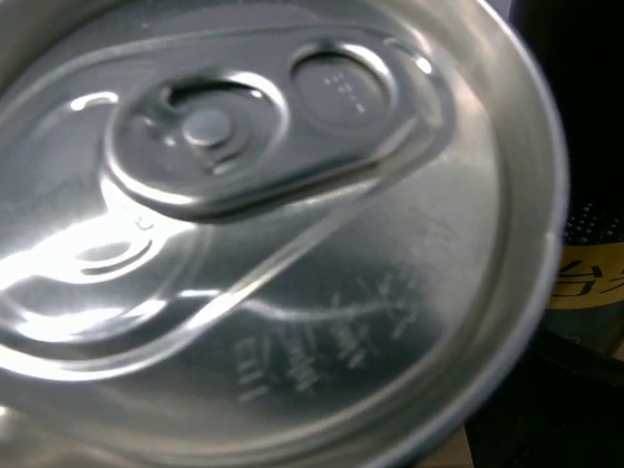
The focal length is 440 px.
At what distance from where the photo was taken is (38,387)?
0.237 ft

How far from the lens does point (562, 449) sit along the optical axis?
0.065 m

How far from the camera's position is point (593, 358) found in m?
0.078

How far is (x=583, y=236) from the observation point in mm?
94

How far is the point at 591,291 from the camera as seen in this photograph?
0.105 meters

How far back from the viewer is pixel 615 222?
0.089m

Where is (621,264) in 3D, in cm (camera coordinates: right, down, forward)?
(7.2, 0.7, 9.7)

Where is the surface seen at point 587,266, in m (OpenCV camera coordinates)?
(0.065, 0.008, 0.099)

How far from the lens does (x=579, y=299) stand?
0.107 m

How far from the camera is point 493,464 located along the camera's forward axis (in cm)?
9.6

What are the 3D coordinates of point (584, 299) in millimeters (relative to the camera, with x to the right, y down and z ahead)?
(70, 17, 107)

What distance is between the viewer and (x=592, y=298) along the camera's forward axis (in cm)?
10.7
